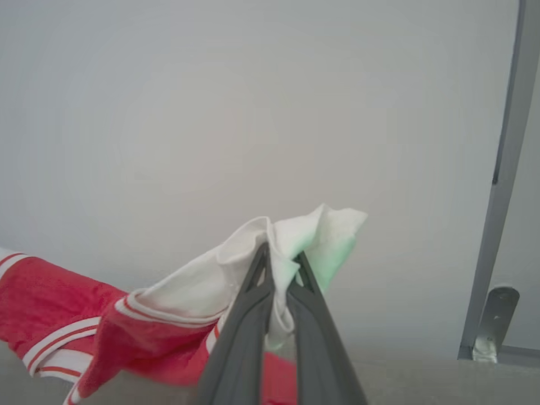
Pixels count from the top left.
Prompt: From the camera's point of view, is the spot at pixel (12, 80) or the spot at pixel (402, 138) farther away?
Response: the spot at pixel (12, 80)

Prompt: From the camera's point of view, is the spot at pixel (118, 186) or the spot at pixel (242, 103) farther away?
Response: the spot at pixel (118, 186)

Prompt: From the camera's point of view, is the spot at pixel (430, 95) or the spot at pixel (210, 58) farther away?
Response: the spot at pixel (210, 58)

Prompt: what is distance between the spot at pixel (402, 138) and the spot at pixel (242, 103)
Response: approx. 209 millimeters

